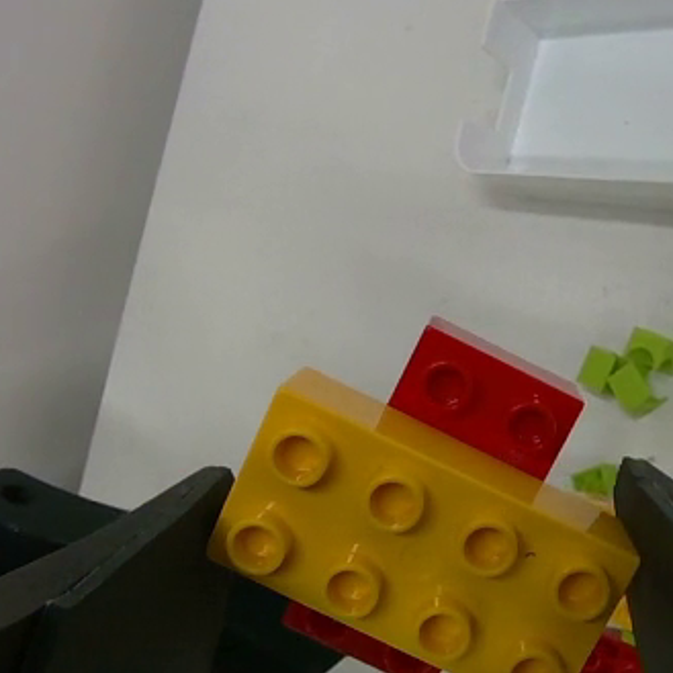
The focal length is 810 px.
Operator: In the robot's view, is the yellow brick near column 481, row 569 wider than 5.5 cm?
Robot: No
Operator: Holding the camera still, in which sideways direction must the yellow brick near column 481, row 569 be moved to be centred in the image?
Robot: Left
